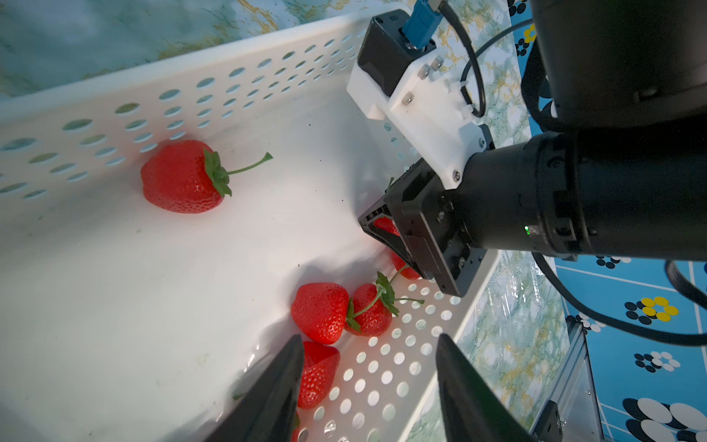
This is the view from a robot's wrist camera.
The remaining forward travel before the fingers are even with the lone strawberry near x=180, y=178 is 2.6 in.
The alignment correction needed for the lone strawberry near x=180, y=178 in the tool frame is 4.0 in left and 1.6 in up.
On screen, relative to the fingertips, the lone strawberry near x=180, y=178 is higher.
